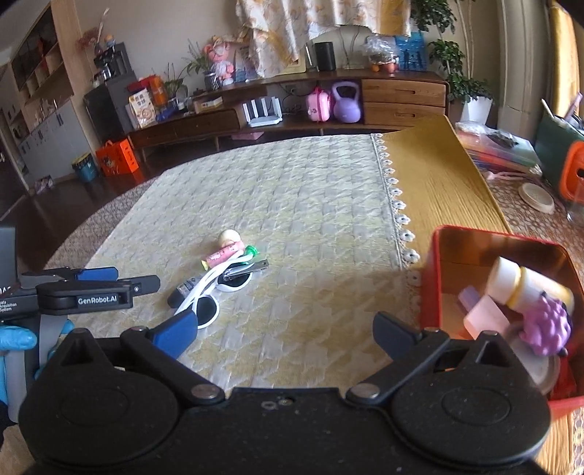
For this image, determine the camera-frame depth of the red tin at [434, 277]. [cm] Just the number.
20.7
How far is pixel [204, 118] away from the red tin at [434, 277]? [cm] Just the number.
197.3
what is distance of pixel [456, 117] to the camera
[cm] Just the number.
123.6
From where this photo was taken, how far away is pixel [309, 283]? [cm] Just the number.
30.3
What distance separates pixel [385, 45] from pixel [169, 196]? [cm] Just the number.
151.8
